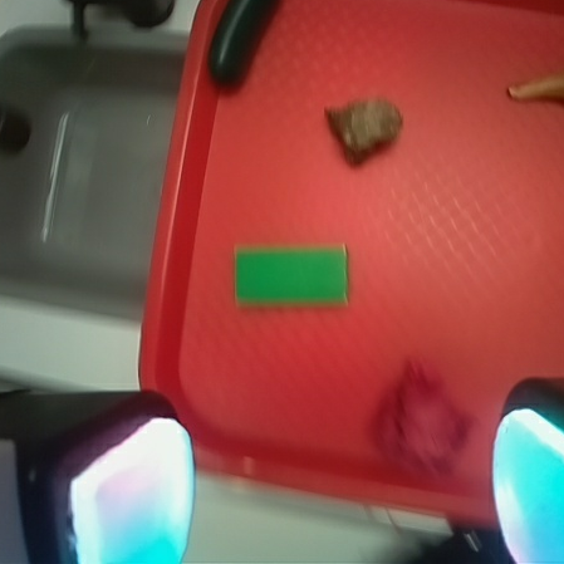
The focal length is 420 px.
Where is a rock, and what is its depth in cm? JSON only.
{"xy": [366, 127], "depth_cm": 21.9}
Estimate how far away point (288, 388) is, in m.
0.241
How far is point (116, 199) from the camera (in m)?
0.262
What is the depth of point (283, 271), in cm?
23.6
